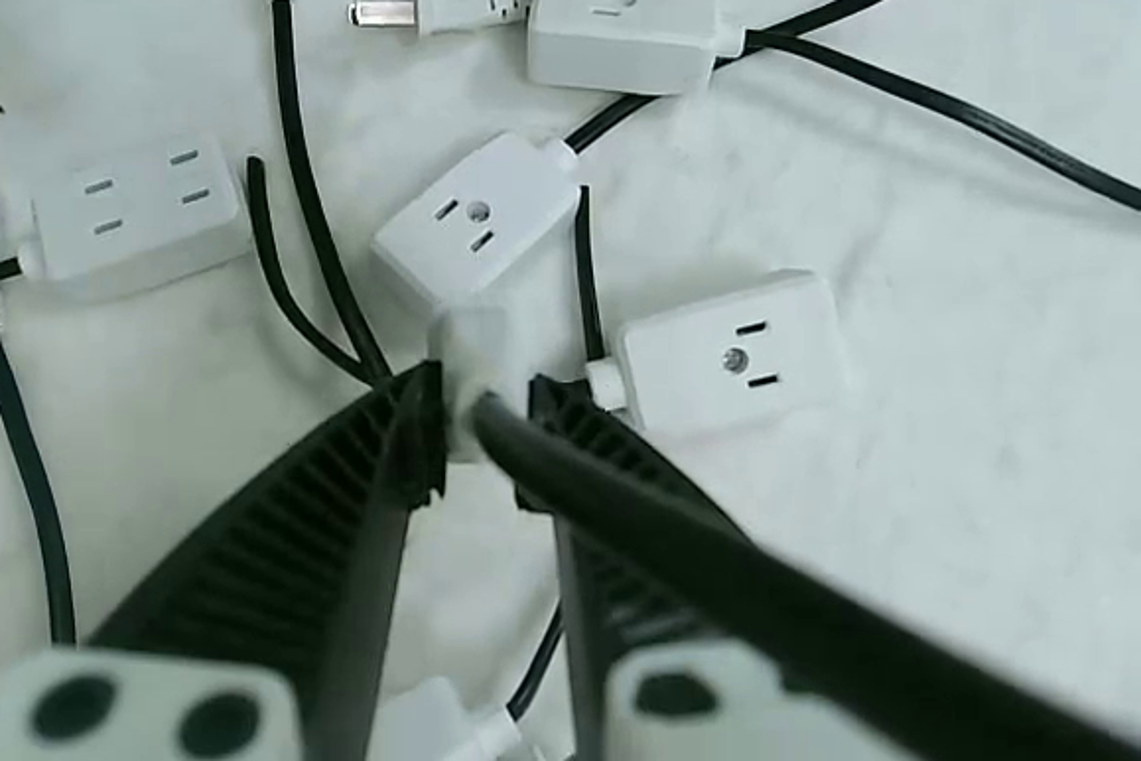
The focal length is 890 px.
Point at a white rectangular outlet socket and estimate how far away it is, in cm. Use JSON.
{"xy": [148, 217], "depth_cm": 23.4}
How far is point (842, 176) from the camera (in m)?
0.239
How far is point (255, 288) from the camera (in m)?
0.237
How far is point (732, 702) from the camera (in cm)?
7.1
